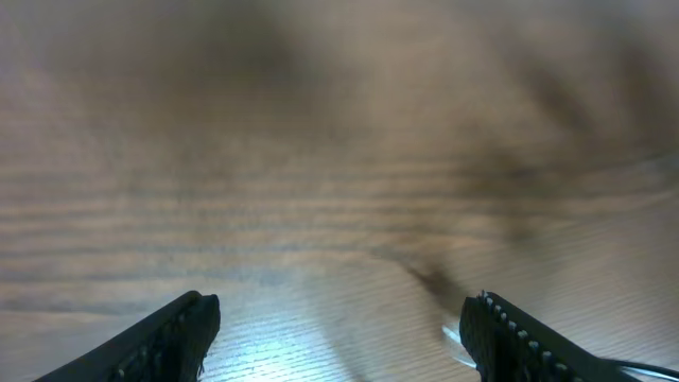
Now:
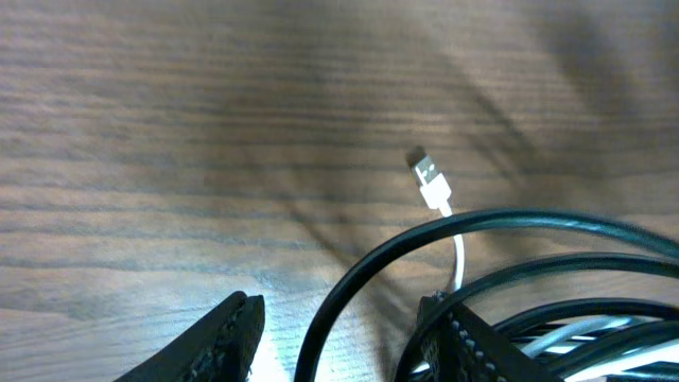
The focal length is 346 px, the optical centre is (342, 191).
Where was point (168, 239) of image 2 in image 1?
[313, 229]
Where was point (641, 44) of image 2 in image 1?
[600, 76]
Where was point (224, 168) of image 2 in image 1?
[344, 179]
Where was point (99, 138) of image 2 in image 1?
[267, 164]
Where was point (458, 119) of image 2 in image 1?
[486, 137]
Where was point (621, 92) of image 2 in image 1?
[589, 111]
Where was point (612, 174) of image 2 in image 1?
[587, 169]
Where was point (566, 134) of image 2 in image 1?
[555, 142]
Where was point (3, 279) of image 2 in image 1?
[218, 260]
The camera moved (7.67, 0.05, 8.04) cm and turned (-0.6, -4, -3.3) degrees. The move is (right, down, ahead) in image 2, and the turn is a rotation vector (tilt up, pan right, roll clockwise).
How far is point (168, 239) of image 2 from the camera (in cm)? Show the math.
In image 1: (313, 229)
Lens distortion: small
Corrected for the turn = (313, 229) rotated by (0.6, 4, 3.3) degrees = (335, 224)
Parallax in x = 335 - 168 = 167 px
Pixels from centre = 335 - 342 = -7 px
Depth = (focal length · move right - pixels from centre · move ahead) / parallax = (346 · 7.67 - (-7) · 8.04) / 167 = (2653.82 - (-56.28)) / 167 = 2710.1 / 167 = 16.2 cm
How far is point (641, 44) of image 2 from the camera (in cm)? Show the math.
In image 1: (600, 76)
Lens distortion: small
Corrected for the turn = (600, 76) rotated by (0.6, 4, 3.3) degrees = (648, 82)
Parallax in y = 82 - 44 = 38 px
Pixels from centre = 82 - 191 = -109 px
Depth = (focal length · move down - pixels from centre · move ahead) / parallax = (346 · 0.05 - (-109) · 8.04) / 38 = (17.3 - (-876.36)) / 38 = 893.66 / 38 = 23.5 cm
